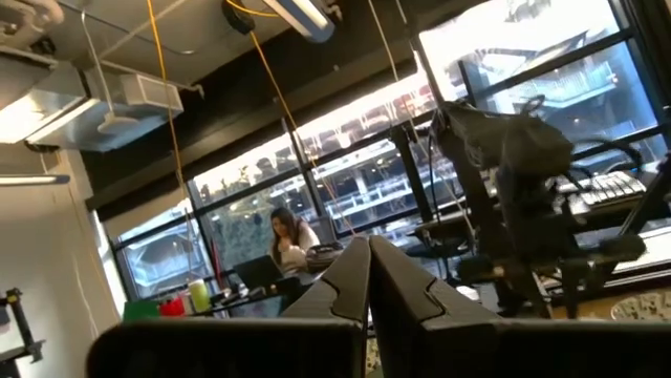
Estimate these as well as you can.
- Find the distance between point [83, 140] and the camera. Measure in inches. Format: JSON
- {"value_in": 126.4}
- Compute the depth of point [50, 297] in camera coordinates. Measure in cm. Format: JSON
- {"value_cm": 326.4}
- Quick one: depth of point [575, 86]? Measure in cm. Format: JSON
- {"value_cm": 275.8}
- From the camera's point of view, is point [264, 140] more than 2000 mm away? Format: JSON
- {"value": true}
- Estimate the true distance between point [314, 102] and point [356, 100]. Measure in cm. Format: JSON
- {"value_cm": 41.4}
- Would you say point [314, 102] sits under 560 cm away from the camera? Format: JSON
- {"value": true}
